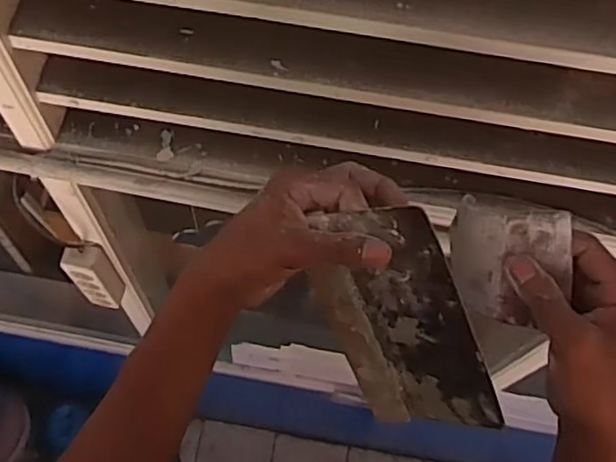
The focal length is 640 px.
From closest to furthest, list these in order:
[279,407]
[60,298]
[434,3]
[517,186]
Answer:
[434,3] < [517,186] < [60,298] < [279,407]

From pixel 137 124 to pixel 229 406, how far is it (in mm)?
2038

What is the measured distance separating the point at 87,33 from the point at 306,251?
32.9 centimetres

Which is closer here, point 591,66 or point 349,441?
point 591,66

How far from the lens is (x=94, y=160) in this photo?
0.724m

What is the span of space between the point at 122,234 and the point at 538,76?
2.634ft

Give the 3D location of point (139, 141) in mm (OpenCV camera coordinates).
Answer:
(-196, -105, 738)

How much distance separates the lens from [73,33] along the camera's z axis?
58.9 cm

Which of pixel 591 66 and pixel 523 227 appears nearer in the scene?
pixel 523 227

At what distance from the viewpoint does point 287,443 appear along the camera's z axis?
8.702 feet

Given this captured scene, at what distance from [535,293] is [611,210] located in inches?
14.24

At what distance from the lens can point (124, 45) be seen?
593 millimetres

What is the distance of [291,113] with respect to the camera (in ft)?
2.191

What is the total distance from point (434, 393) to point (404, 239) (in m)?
0.143

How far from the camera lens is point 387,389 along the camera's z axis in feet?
1.695

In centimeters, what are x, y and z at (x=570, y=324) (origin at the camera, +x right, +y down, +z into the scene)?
(16.8, 6.0, 42.1)

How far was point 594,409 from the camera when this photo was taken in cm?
42.6

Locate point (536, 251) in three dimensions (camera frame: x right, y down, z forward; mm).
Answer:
(154, 14, 444)

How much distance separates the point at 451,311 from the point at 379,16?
0.782 feet

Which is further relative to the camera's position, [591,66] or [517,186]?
[517,186]

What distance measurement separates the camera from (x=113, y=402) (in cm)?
44.3

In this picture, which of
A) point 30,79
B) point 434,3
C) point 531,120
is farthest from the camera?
point 30,79

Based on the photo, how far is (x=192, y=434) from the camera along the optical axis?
8.593 ft
